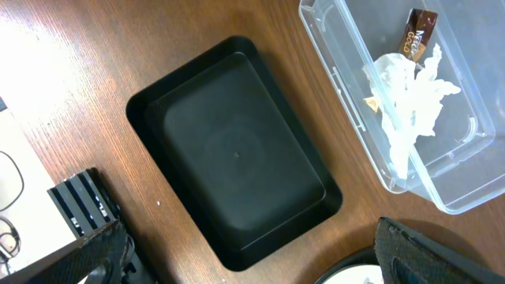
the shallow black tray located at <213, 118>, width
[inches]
7.7 inches.

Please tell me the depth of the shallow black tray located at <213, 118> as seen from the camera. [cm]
36.4 centimeters.

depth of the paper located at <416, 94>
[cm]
33.9 centimeters.

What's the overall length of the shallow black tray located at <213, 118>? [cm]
27.9 centimeters.

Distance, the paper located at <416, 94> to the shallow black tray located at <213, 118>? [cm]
27.7 centimeters.

